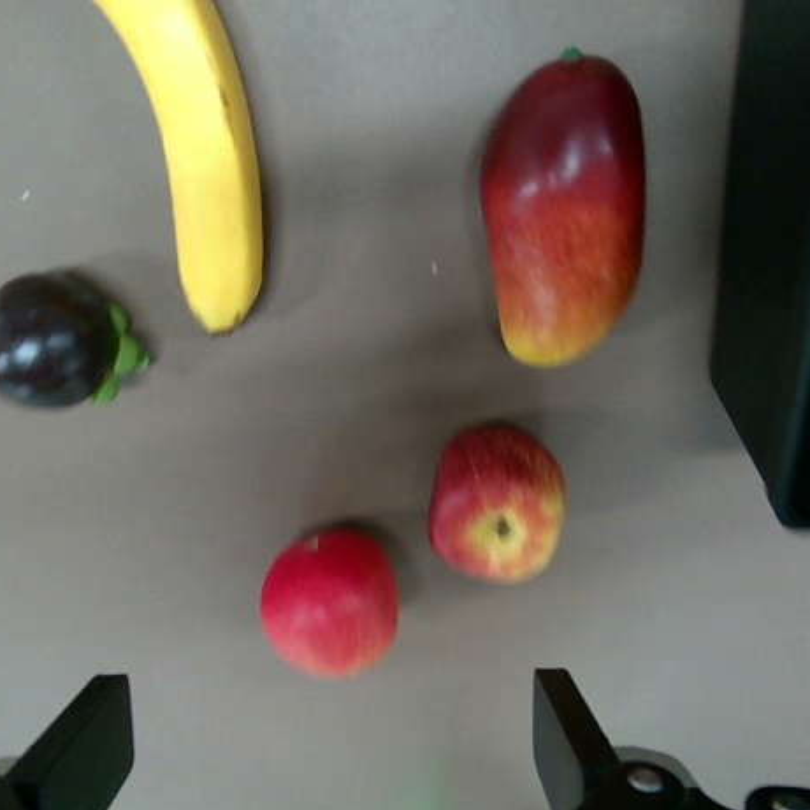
- Can you tell me whether the apple at (498, 505) or the banana at (176, 43) is farther from the gripper's fingertips?
A) the banana B) the apple
- A
- right or left: where does the banana at (176, 43) have to go to get to the red fruit at (563, 157)?
A) left B) right
- B
